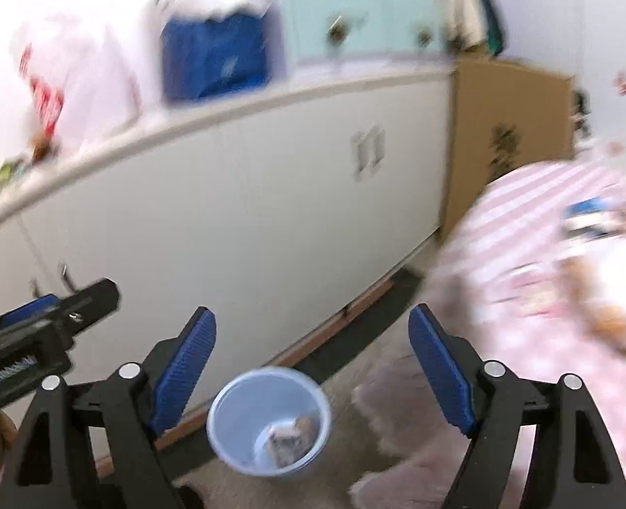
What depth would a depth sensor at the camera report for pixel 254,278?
688 millimetres
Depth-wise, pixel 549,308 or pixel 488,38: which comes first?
pixel 549,308
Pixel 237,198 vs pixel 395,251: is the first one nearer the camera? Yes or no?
yes
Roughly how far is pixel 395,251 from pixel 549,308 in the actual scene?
957 millimetres
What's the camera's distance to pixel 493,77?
756 millimetres
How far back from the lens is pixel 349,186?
769 millimetres
